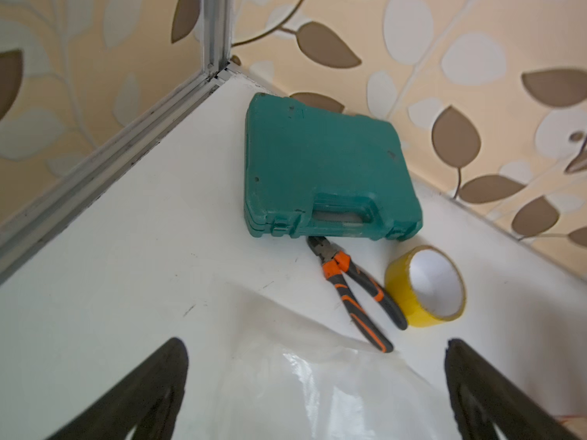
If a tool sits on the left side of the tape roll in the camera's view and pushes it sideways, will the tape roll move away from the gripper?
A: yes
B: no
A
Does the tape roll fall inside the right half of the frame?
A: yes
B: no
A
